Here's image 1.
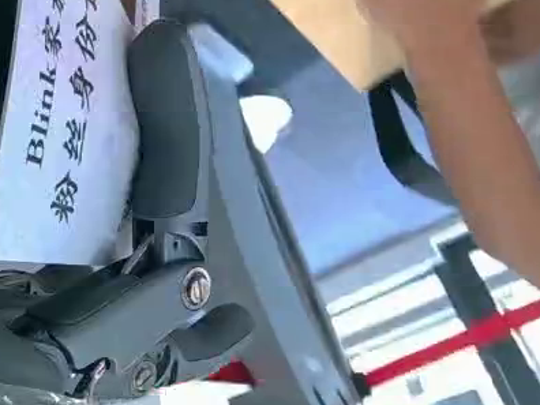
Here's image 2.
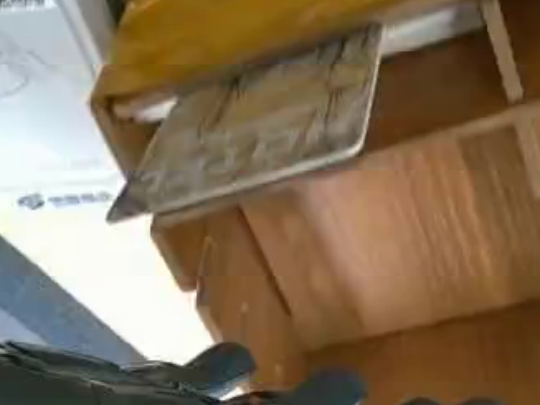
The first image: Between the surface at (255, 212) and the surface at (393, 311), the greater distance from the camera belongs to the surface at (393, 311).
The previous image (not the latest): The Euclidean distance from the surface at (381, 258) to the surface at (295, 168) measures 143cm.
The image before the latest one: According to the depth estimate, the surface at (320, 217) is 289cm from the camera.
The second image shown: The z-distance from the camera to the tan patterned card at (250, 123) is 15cm.
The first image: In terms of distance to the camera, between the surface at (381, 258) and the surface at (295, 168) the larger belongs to the surface at (381, 258).
